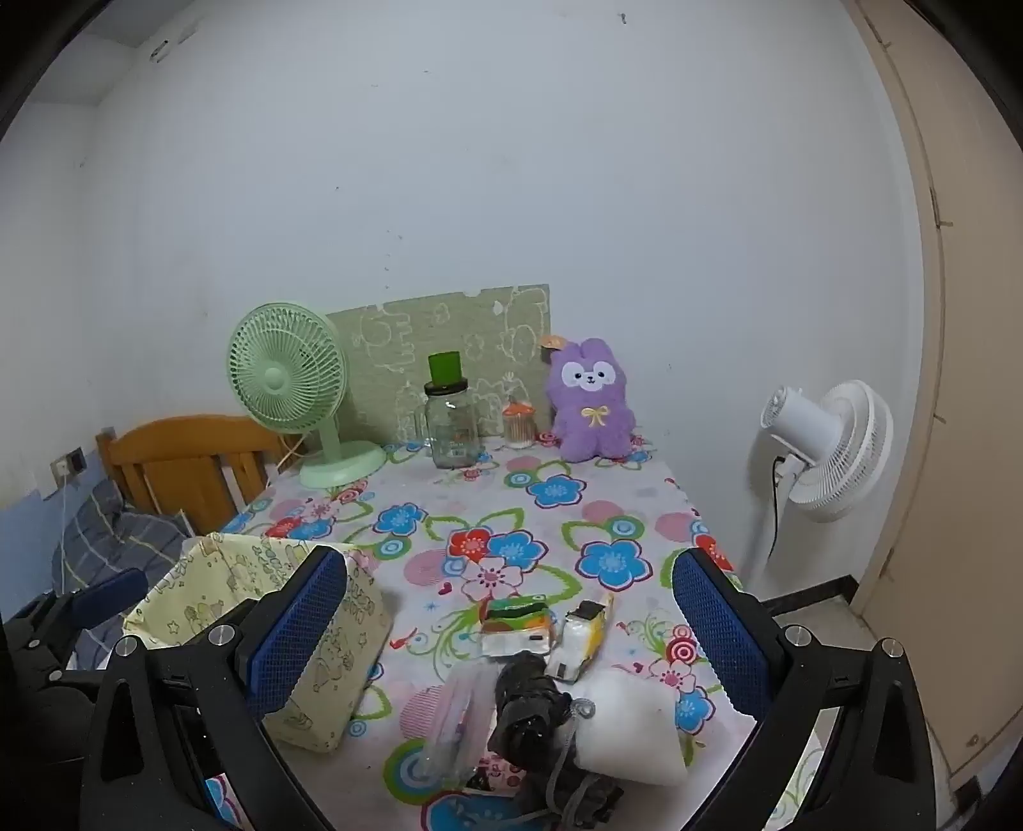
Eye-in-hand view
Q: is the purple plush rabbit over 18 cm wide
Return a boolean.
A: False
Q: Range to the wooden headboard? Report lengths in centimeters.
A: 82
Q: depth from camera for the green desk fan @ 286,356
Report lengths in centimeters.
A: 50
